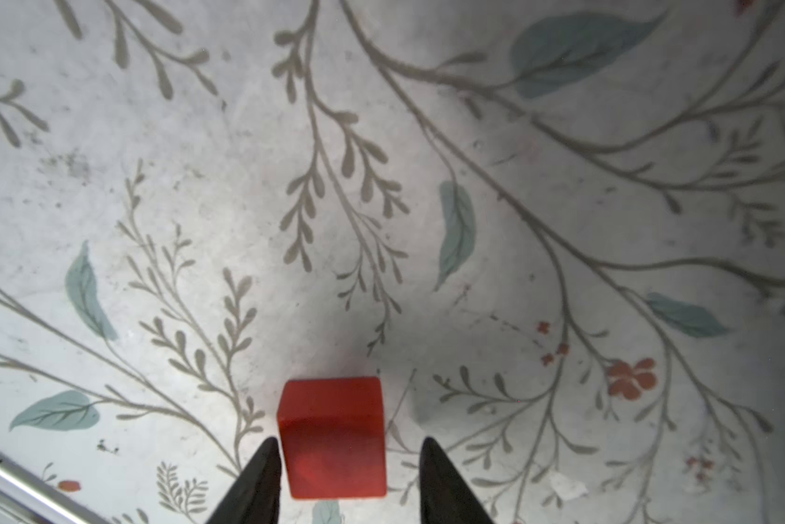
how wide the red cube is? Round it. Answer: ~1 inch
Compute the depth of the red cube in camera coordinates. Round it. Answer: ~3 inches
